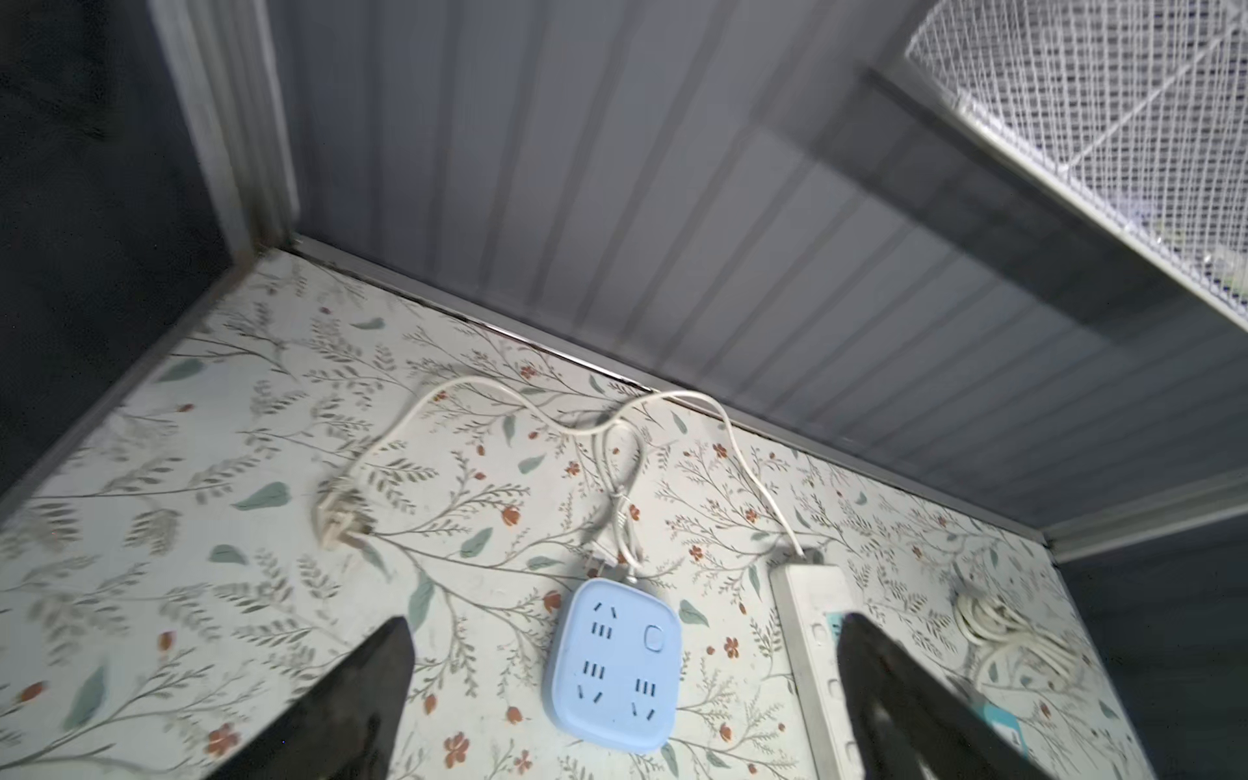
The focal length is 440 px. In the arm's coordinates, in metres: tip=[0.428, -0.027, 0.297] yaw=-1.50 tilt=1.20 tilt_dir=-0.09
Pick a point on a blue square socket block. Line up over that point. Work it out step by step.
Blue square socket block: at (613, 667)
Spot straight below the gripper: (461, 743)
Offset right in the picture: about 0.095 m
Offset up in the picture: about 0.041 m
Picture right, in the arm's axes = (cos(yaw), sin(yaw)) = (cos(-1.50), sin(-1.50)) = (0.071, -0.997)
Picture up, in the arm's axes = (-sin(yaw), cos(yaw)) = (0.997, 0.071)
Move = offset right * picture right + offset up * picture up = 0.095 * (0.071, -0.997) + 0.041 * (0.997, 0.071) = (0.048, -0.092) m
Goal = tip + move = (0.428, -0.027) + (0.048, -0.092) = (0.476, -0.119) m
Length of the move = sqrt(0.048^2 + (-0.092)^2) = 0.104 m
Lined up before the move (within 0.02 m)? 0.104 >= 0.02, so no
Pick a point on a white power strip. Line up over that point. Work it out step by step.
White power strip: at (812, 591)
Spot straight below the gripper: (461, 743)
Offset right in the picture: about 0.304 m
Offset up in the picture: about 0.115 m
Picture right, in the arm's axes = (cos(yaw), sin(yaw)) = (cos(-1.50), sin(-1.50)) = (0.071, -0.997)
Picture up, in the arm's axes = (-sin(yaw), cos(yaw)) = (0.997, 0.071)
Move = offset right * picture right + offset up * picture up = 0.304 * (0.071, -0.997) + 0.115 * (0.997, 0.071) = (0.136, -0.295) m
Goal = tip + move = (0.428, -0.027) + (0.136, -0.295) = (0.564, -0.322) m
Length of the move = sqrt(0.136^2 + (-0.295)^2) = 0.325 m
Lined up before the move (within 0.02 m)? 0.325 >= 0.02, so no
